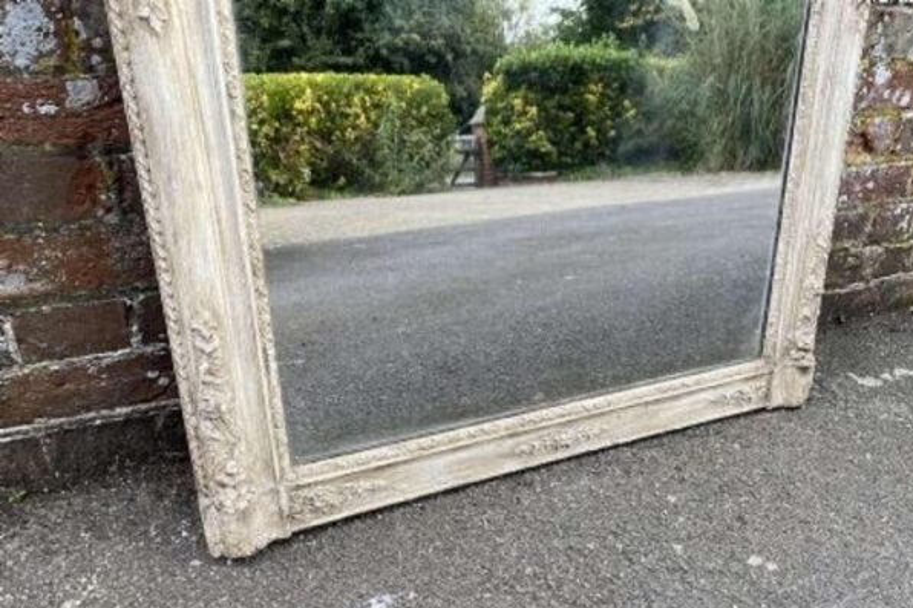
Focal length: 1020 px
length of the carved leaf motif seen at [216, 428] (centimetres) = 20.3
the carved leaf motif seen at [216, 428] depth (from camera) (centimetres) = 104.7
